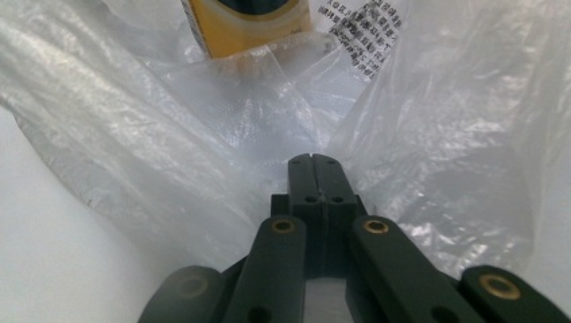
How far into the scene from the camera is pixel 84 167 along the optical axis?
0.132m

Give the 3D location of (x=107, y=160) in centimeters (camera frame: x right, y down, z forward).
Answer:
(-7.9, 0.0, 13.0)

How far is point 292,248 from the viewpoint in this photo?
0.062 m

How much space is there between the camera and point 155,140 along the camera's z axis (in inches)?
5.09

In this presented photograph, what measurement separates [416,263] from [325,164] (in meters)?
0.046

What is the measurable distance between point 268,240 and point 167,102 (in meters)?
0.103

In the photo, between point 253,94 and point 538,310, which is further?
point 253,94

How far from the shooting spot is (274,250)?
0.201 feet

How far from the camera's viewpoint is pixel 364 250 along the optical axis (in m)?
0.062

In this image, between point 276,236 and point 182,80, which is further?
point 182,80

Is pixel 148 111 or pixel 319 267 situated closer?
pixel 319 267

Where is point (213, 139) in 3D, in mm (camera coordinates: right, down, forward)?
(-33, -10, 135)

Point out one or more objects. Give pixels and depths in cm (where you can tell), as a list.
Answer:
- bag (135, 135): 13.0 cm
- bottle (245, 23)

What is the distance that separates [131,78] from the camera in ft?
0.483

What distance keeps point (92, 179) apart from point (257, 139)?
0.249 ft

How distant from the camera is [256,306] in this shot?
0.159 ft

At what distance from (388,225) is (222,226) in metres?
0.068

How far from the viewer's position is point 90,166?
0.131 m
